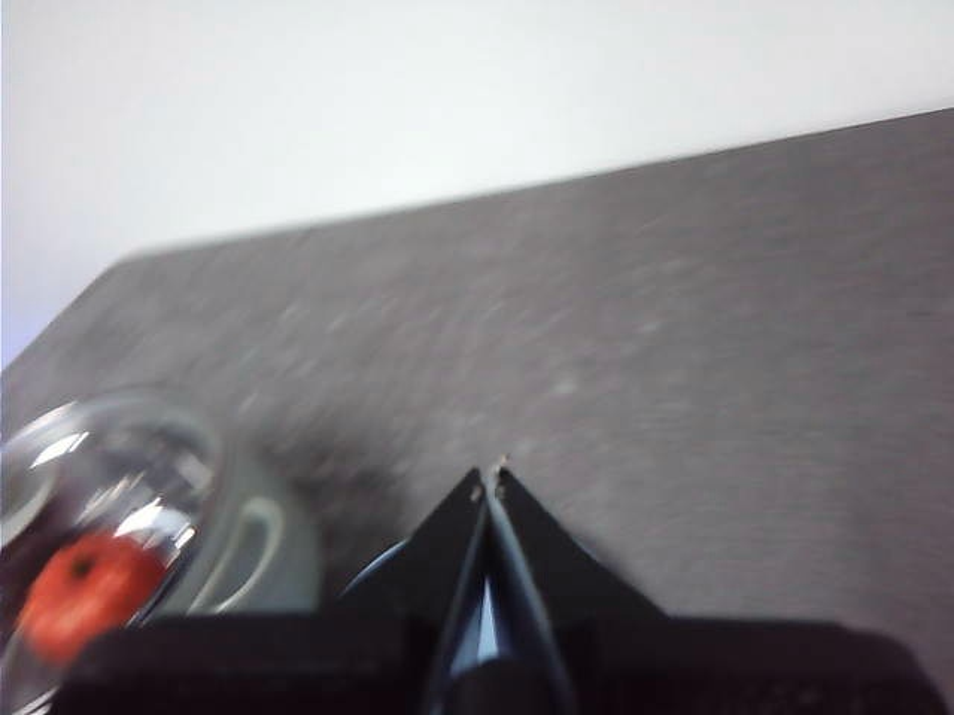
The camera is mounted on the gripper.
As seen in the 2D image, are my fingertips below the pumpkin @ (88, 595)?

no

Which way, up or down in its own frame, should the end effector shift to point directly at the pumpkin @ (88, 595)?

down

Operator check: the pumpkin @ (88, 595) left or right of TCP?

left

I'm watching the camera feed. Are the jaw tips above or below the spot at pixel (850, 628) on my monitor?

above

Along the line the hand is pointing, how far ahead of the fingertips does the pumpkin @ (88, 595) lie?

7.6 inches

